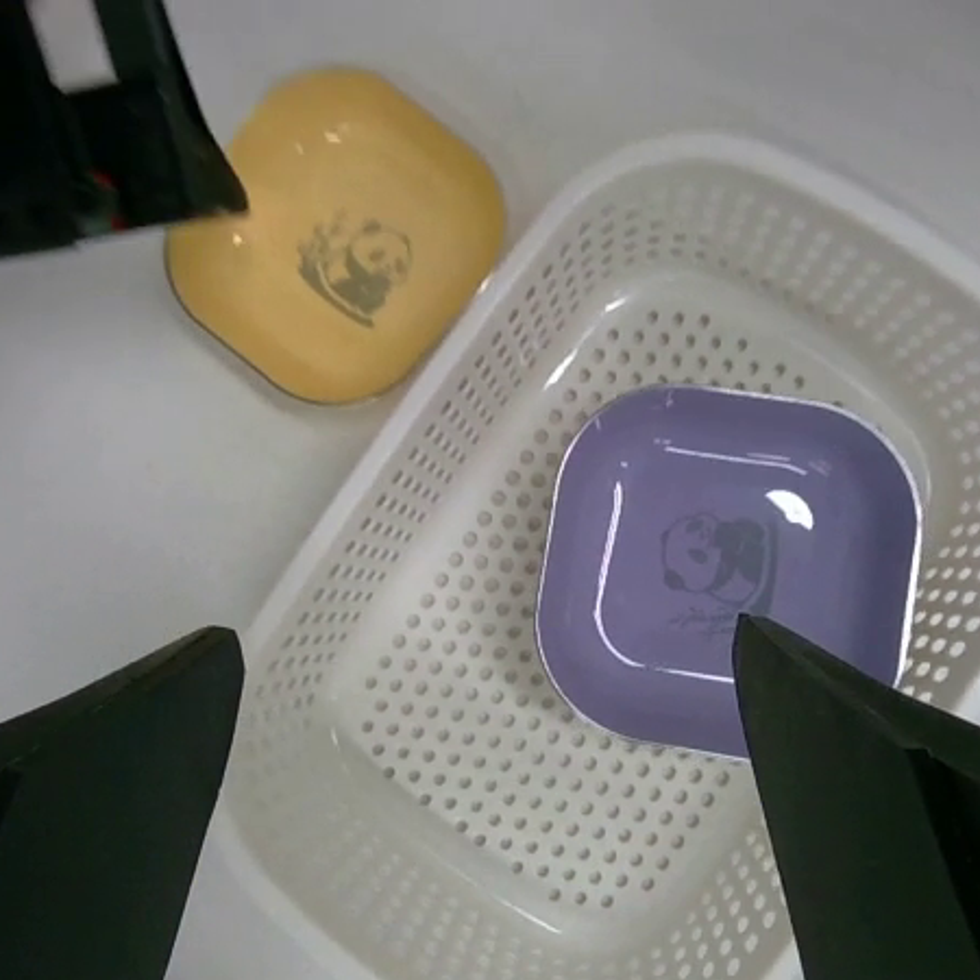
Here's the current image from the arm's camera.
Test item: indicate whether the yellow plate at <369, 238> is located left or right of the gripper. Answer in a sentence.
Relative to the gripper, the yellow plate at <369, 238> is on the left.
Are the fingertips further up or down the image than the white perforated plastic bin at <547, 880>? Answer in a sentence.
The fingertips are further up in the image.
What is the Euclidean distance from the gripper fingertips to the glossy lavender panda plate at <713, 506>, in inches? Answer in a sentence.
Distance from the claw tips to the glossy lavender panda plate at <713, 506> is estimated at 9.9 in.
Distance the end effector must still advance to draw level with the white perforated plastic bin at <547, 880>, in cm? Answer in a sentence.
The approach depth from the fingertips to the white perforated plastic bin at <547, 880> is about 4.9 cm.
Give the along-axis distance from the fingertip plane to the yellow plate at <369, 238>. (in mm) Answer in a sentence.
The forward offset of the yellow plate at <369, 238> from the gripper's fingertips along the tool axis is 302 mm.
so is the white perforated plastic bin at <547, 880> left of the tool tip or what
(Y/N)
N
